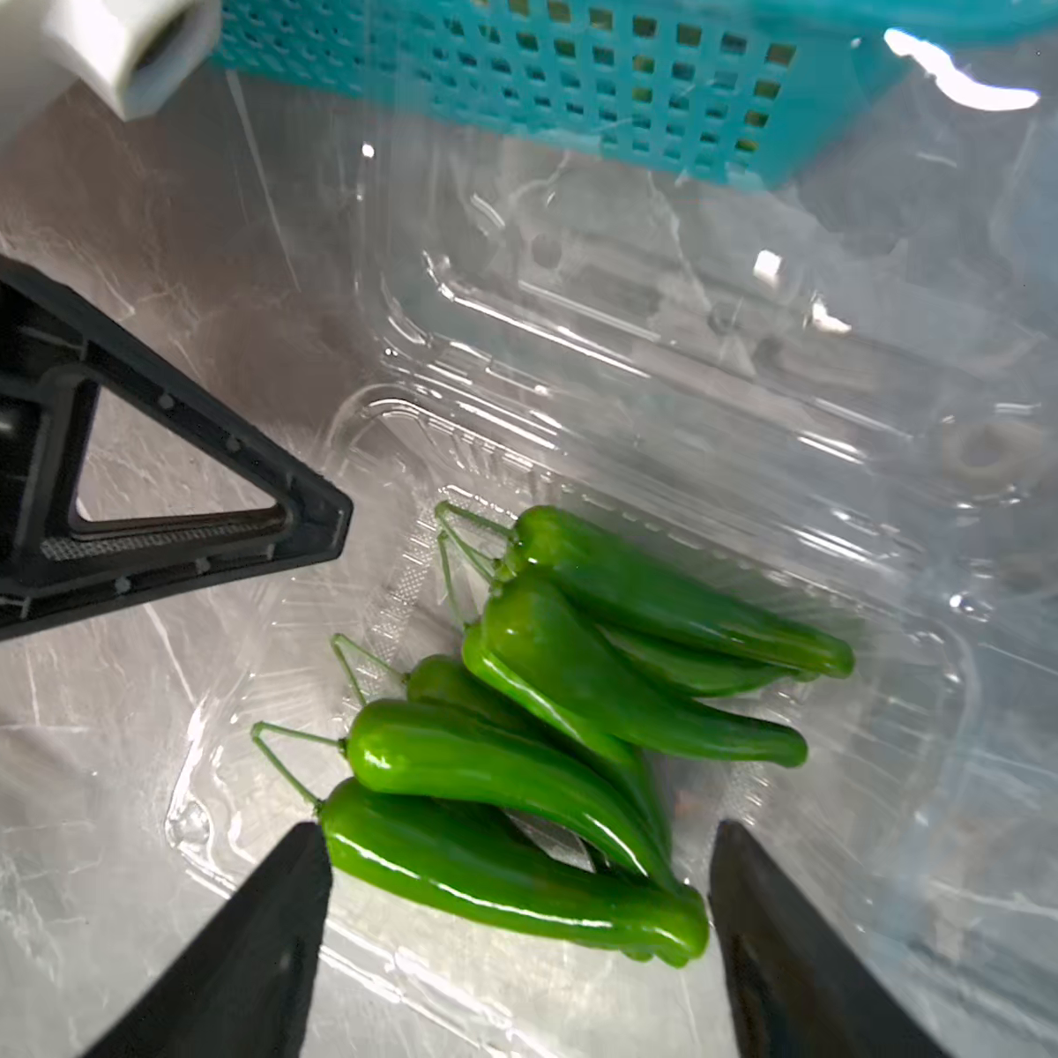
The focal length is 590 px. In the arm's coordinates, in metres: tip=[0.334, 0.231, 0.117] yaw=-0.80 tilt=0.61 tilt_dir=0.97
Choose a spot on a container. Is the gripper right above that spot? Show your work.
Container: pixel (971, 394)
Where the gripper would land: (550, 761)
Offset right in the picture ≈ 0.134 m
Offset up in the picture ≈ 0.102 m
Picture right, in the arm's axes = (cos(yaw), sin(yaw)) = (cos(-0.80), sin(-0.80)) = (0.697, -0.717)
Picture up, in the arm's axes = (-sin(yaw), cos(yaw)) = (0.717, 0.697)
Move = offset right × picture right + offset up × picture up = 0.134 × (0.697, -0.717) + 0.102 × (0.717, 0.697) = (0.167, -0.025) m
Target = tip + move = (0.334, 0.231) + (0.167, -0.025) = (0.501, 0.206) m
Length of the move = √(0.167² + (-0.025)²) = 0.169 m
Lined up (within 0.02 m)? 0.169 ≥ 0.02, so no
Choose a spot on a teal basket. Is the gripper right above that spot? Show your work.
Teal basket: pixel (683, 90)
Where the gripper would land: (550, 761)
Offset right in the picture ≈ 0.039 m
Offset up in the picture ≈ 0.170 m
Picture right, in the arm's axes = (cos(yaw), sin(yaw)) = (cos(-0.80), sin(-0.80)) = (0.697, -0.717)
Picture up, in the arm's axes = (-sin(yaw), cos(yaw)) = (0.717, 0.697)
Move = offset right × picture right + offset up × picture up = 0.039 × (0.697, -0.717) + 0.170 × (0.717, 0.697) = (0.149, 0.091) m
Target = tip + move = (0.334, 0.231) + (0.149, 0.091) = (0.483, 0.322) m
Length of the move = √(0.149² + 0.091²) = 0.175 m
Lined up (within 0.02 m)? 0.175 ≥ 0.02, so no
